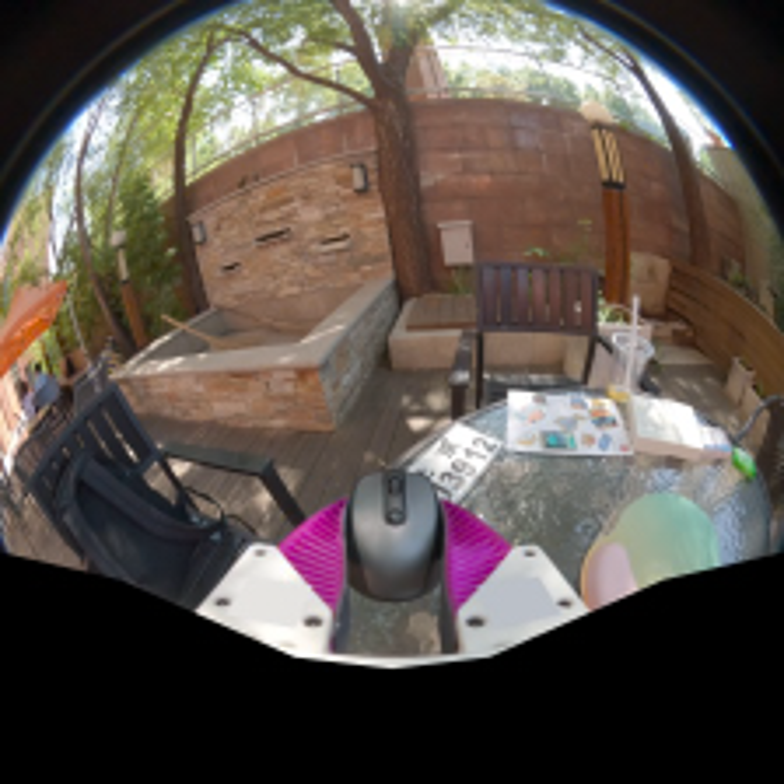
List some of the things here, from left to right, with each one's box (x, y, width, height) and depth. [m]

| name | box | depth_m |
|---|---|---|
| sticker sheet | [406, 424, 98, 80] | 0.412 |
| wooden bench | [406, 294, 70, 38] | 2.490 |
| brown wooden chair | [448, 262, 164, 158] | 1.017 |
| sticker sheet | [508, 392, 126, 63] | 0.436 |
| clear plastic cup | [609, 332, 45, 70] | 0.404 |

